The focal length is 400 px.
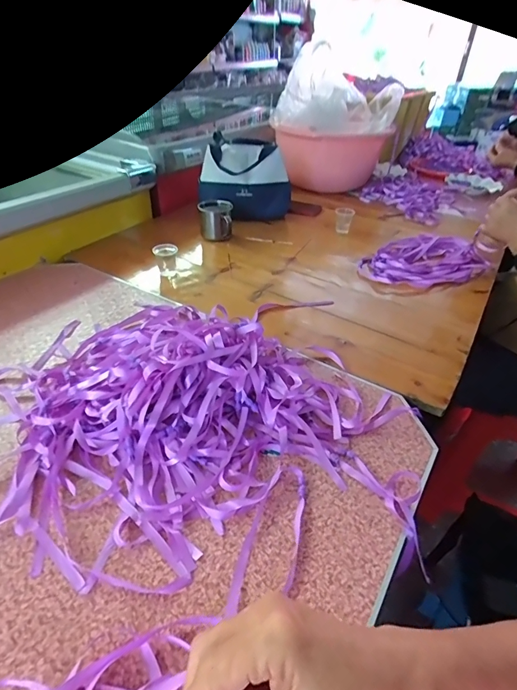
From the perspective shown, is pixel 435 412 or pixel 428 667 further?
pixel 435 412

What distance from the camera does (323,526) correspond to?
422 millimetres

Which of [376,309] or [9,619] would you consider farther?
[376,309]

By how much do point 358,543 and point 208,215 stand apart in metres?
0.786

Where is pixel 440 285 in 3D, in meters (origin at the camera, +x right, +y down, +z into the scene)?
(0.384, -0.126, 0.839)

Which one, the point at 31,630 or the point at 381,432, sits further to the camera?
the point at 381,432

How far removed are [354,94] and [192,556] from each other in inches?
60.74

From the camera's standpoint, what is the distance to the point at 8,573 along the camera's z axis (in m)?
0.376

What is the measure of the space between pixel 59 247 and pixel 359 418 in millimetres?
743

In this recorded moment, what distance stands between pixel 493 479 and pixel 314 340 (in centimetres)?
100.9

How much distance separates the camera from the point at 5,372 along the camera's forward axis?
57.9 cm

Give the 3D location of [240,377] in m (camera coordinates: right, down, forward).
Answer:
(-0.024, 0.042, 0.514)

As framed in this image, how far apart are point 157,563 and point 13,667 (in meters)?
0.129

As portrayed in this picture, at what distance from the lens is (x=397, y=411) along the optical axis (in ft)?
1.722

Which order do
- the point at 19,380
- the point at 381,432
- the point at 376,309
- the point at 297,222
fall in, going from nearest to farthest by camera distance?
the point at 381,432
the point at 19,380
the point at 376,309
the point at 297,222

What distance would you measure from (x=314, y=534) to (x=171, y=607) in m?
0.153

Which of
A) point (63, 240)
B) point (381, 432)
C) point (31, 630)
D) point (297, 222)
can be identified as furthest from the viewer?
point (297, 222)

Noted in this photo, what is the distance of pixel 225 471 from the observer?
1.509 feet

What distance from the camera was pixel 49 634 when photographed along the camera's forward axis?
340mm

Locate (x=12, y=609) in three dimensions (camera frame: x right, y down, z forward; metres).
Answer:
(-0.219, 0.235, 0.353)

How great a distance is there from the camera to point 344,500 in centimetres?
44.5

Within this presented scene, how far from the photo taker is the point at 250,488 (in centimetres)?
45.2

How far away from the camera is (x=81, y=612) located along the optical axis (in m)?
0.354
